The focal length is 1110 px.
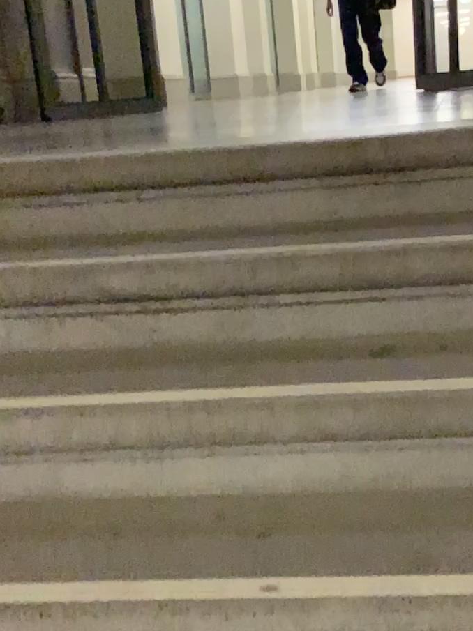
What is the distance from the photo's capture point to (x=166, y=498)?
161 centimetres

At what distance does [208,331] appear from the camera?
1.86 meters

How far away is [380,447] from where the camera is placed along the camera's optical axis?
5.13ft

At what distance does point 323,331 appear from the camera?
1826mm

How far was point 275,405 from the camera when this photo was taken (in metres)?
1.59

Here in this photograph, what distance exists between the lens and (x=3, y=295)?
6.47 feet

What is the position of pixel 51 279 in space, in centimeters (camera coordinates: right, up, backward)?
(-32, 6, -199)

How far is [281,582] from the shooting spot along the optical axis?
51.9 inches

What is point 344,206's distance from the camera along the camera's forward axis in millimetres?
2070

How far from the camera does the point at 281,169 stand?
7.13 feet

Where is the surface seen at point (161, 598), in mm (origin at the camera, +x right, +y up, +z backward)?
(-92, -340, -1323)
